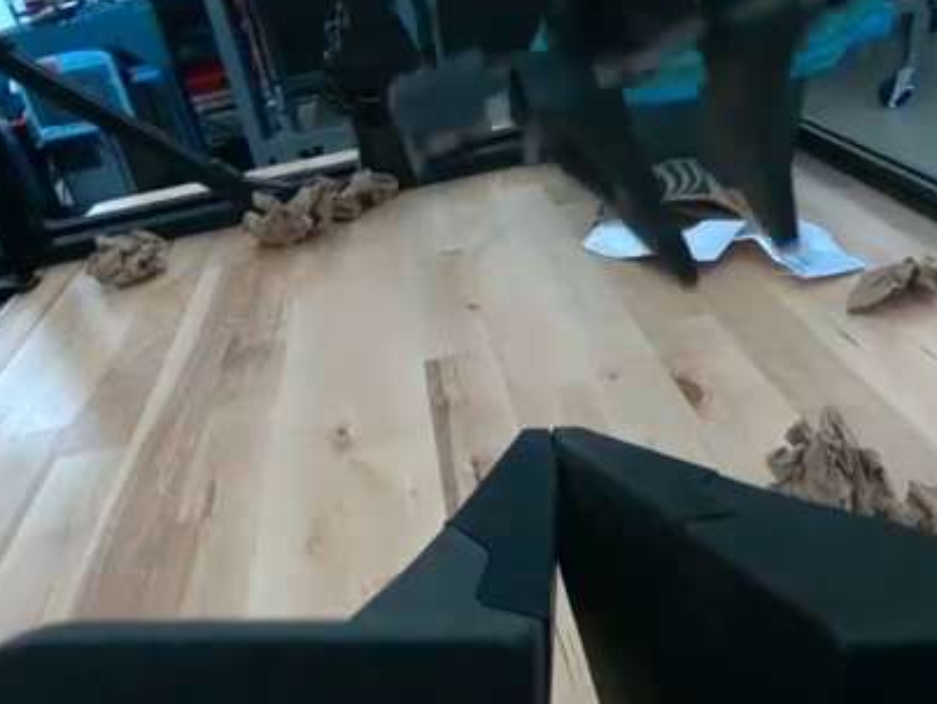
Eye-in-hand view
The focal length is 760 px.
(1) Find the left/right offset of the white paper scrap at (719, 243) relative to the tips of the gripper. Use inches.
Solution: 6.0 inches to the right
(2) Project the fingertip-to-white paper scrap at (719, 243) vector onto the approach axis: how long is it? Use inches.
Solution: 15.9 inches
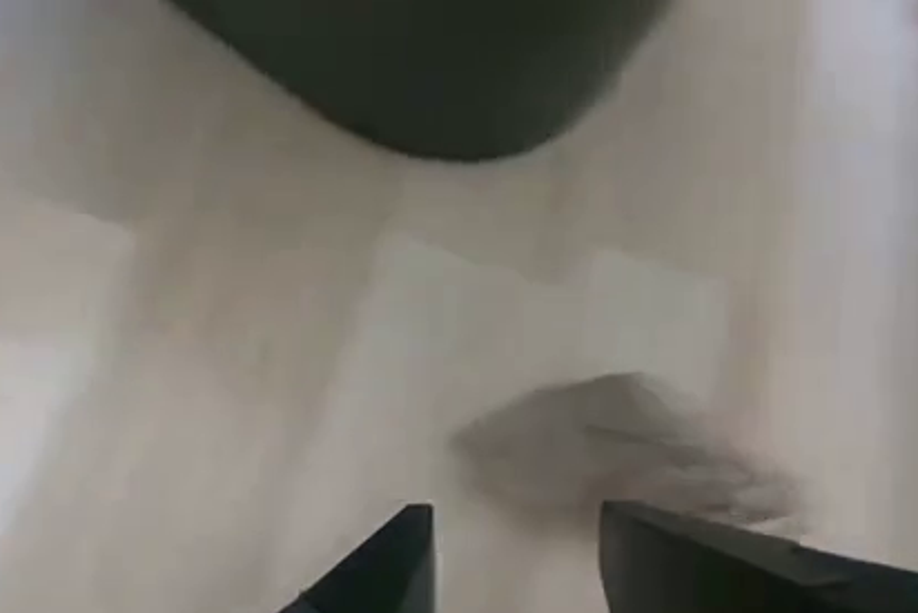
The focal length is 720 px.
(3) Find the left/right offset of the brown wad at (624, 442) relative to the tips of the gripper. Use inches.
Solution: 0.9 inches to the right
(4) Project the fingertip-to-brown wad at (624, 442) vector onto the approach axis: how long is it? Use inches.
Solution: 1.3 inches
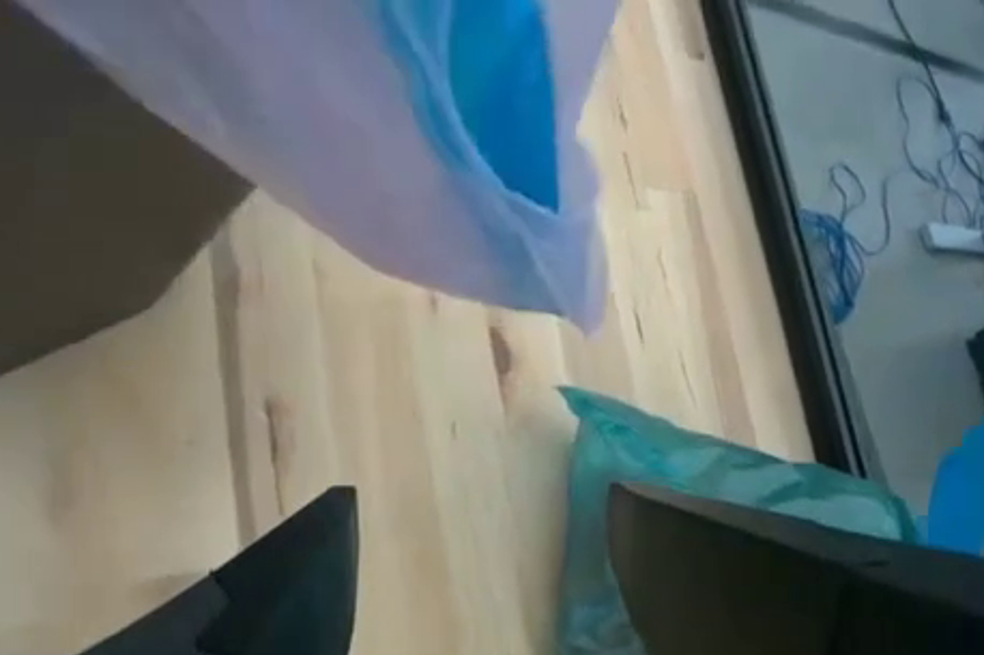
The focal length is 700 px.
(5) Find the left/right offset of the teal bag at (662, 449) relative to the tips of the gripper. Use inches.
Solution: 3.8 inches to the right
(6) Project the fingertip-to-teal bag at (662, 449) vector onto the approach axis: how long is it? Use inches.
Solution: 7.0 inches
